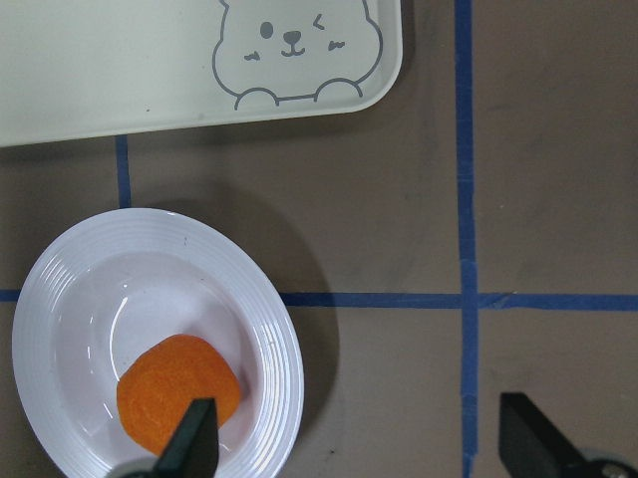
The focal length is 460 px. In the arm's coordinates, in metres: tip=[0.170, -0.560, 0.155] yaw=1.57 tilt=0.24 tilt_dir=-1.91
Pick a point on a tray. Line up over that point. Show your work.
Tray: at (116, 67)
Spot straight below the gripper: (391, 318)
Gap right in the picture ≈ -0.192 m
Gap up in the picture ≈ 0.179 m
Picture right, in the arm's axes = (cos(yaw), sin(yaw)) = (cos(1.57), sin(1.57)) = (0.001, 1.000)
Picture up, in the arm's axes = (-sin(yaw), cos(yaw)) = (-1.000, 0.001)
Move = gap right · picture right + gap up · picture up = -0.192 · (0.001, 1.000) + 0.179 · (-1.000, 0.001) = (-0.179, -0.192) m
Goal = tip + move = (0.170, -0.560) + (-0.179, -0.192) = (-0.009, -0.752) m
Distance to move = √((-0.179)² + (-0.192)²) = 0.262 m
Already lined up (within 0.02 m)? 0.262 ≥ 0.02, so no
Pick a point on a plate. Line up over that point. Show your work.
Plate: at (134, 278)
Spot straight below the gripper: (391, 318)
Gap right in the picture ≈ -0.178 m
Gap up in the picture ≈ 0.028 m
Picture right, in the arm's axes = (cos(yaw), sin(yaw)) = (cos(1.57), sin(1.57)) = (0.001, 1.000)
Picture up, in the arm's axes = (-sin(yaw), cos(yaw)) = (-1.000, 0.001)
Move = gap right · picture right + gap up · picture up = -0.178 · (0.001, 1.000) + 0.028 · (-1.000, 0.001) = (-0.028, -0.178) m
Goal = tip + move = (0.170, -0.560) + (-0.028, -0.178) = (0.142, -0.738) m
Distance to move = √((-0.028)² + (-0.178)²) = 0.180 m
Already lined up (within 0.02 m)? 0.180 ≥ 0.02, so no
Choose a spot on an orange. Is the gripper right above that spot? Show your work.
Orange: at (182, 368)
Spot straight below the gripper: (391, 318)
Gap right in the picture ≈ -0.125 m
Gap up in the picture ≈ -0.025 m
Picture right, in the arm's axes = (cos(yaw), sin(yaw)) = (cos(1.57), sin(1.57)) = (0.001, 1.000)
Picture up, in the arm's axes = (-sin(yaw), cos(yaw)) = (-1.000, 0.001)
Move = gap right · picture right + gap up · picture up = -0.125 · (0.001, 1.000) + (-0.025) · (-1.000, 0.001) = (0.025, -0.125) m
Goal = tip + move = (0.170, -0.560) + (0.025, -0.125) = (0.195, -0.685) m
Distance to move = √(0.025² + (-0.125)²) = 0.127 m
Lined up (within 0.02 m)? 0.127 ≥ 0.02, so no
